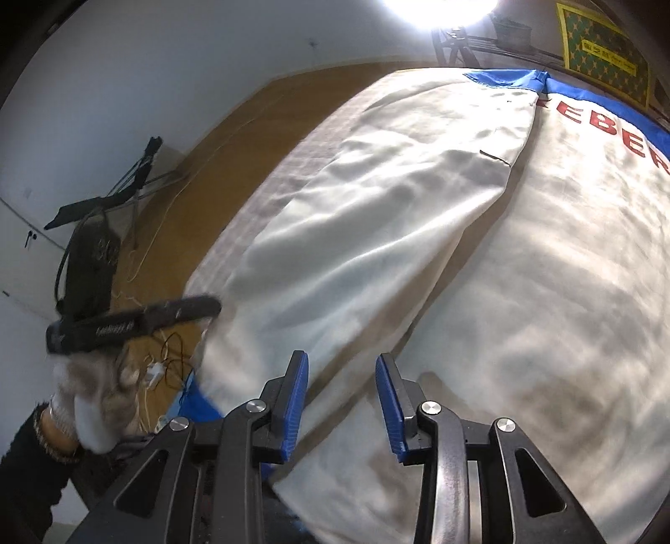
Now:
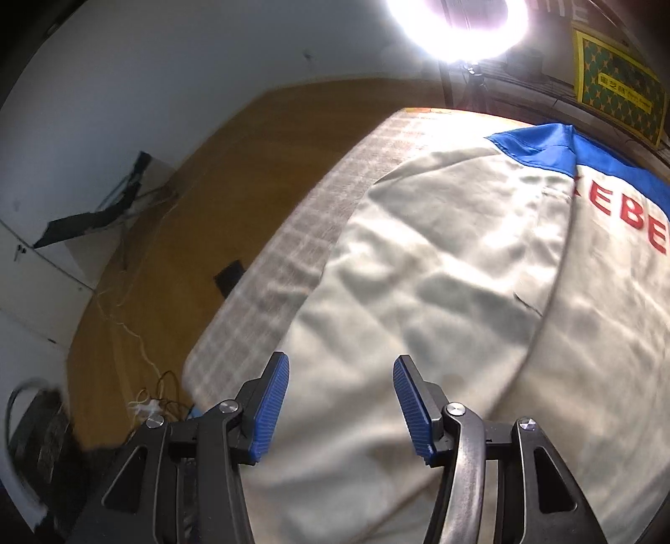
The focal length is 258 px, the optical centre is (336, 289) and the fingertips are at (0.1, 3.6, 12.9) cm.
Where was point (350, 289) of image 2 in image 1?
[339, 175]
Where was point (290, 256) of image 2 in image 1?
[291, 174]
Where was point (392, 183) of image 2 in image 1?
[378, 109]
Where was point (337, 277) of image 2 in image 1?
[328, 170]
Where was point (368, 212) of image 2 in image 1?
[358, 131]
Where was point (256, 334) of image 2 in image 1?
[256, 234]
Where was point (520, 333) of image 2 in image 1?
[491, 177]
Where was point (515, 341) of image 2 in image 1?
[488, 184]
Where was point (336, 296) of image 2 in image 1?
[327, 181]
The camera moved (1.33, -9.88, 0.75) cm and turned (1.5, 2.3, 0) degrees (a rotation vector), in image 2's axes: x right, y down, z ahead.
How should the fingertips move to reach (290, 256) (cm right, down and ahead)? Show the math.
In image 1: (291, 174)
Lens distortion: too large to triangulate
Depth by eye: about 33.4 cm
Right of the camera = (x - centre x) * depth / focal length = (290 - 336) * 33.4 / 258 = -6.0 cm
Down from the camera = (y - centre y) * depth / focal length = (256 - 289) * 33.4 / 258 = -4.3 cm
Offset = (right, down, depth) - fingertips = (-6.0, -4.3, 33.4) - (0.1, 3.6, 12.9) = (-6.1, -7.9, 20.5) cm
Would closing now pinch that exact spot? no
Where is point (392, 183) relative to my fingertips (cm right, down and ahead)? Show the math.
In image 1: (378, 109)
Lens distortion: too large to triangulate
Depth by eye: about 28.1 cm
Right of the camera: about 6.7 cm
Down from the camera: about -12.5 cm
Offset = (right, down, depth) - fingertips = (6.7, -12.5, 28.1) - (0.1, 3.6, 12.9) = (6.6, -16.1, 15.2) cm
Would closing now pinch that exact spot? no
